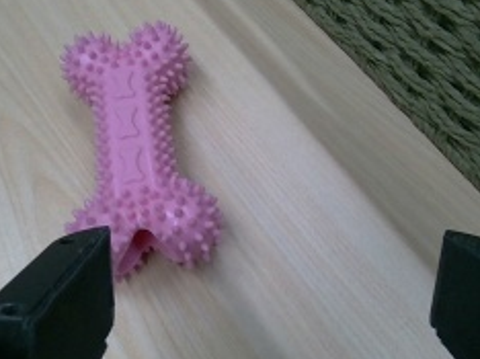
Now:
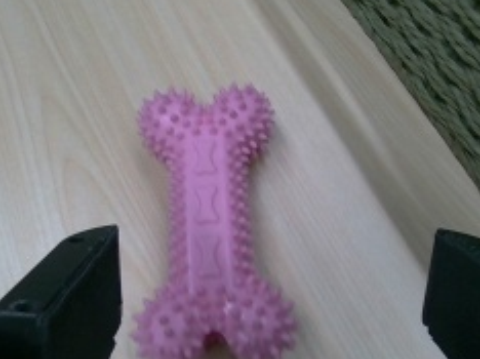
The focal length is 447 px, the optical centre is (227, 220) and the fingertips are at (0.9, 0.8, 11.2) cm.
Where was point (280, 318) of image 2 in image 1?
[201, 207]
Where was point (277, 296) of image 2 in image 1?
[199, 191]
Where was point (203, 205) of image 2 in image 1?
[124, 123]
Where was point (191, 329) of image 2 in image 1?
[118, 226]
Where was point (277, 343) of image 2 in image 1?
[201, 230]
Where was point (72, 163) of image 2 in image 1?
[6, 120]
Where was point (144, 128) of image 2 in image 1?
[67, 69]
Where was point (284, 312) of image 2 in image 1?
[206, 203]
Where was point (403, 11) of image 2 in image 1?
out of view
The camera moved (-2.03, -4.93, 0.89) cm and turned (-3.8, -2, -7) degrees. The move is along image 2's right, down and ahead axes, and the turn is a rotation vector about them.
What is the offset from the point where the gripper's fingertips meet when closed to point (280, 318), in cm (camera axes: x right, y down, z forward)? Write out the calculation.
In image 1: (201, 207)
Lens distortion: small
Without the rotation = (201, 207) rotated by (3.8, 2, 7) degrees = (220, 175)
Parallax in y = 175 - 318 = -143 px
Pixels from centre = 175 - 220 = -45 px
Depth = (focal length * move down - pixels from centre * move ahead) / parallax = (447 * (-4.93) - (-45) * 0.89) / (-143) = (-2203.71 - (-40.05)) / (-143) = -2163.66 / (-143) = 15.1 cm
Right of the camera = (x - centre x) * depth / focal length = (280 - 227) * 15.1 / 447 = 1.8 cm
Down from the camera = (y - centre y) * depth / focal length = (318 - 220) * 15.1 / 447 = 3.3 cm
From the fingertips = (right, down, depth) - fingertips = (1.8, 3.3, 15.1) - (0.9, 0.8, 11.2) = (0.9, 2.5, 3.9) cm
Between the fingers? no
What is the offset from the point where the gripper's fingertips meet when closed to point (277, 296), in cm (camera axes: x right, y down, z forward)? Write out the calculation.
In image 1: (199, 191)
Lens distortion: small
Without the rotation = (199, 191) rotated by (3.8, 2, 7) degrees = (220, 159)
Parallax in y = 159 - 296 = -137 px
Pixels from centre = 159 - 220 = -61 px
Depth = (focal length * move down - pixels from centre * move ahead) / parallax = (447 * (-4.93) - (-61) * 0.89) / (-137) = (-2203.71 - (-54.29)) / (-137) = -2149.42 / (-137) = 15.7 cm
Right of the camera = (x - centre x) * depth / focal length = (277 - 227) * 15.7 / 447 = 1.8 cm
Down from the camera = (y - centre y) * depth / focal length = (296 - 220) * 15.7 / 447 = 2.7 cm
From the fingertips = (right, down, depth) - fingertips = (1.8, 2.7, 15.7) - (0.9, 0.8, 11.2) = (0.9, 1.9, 4.5) cm
Between the fingers? no
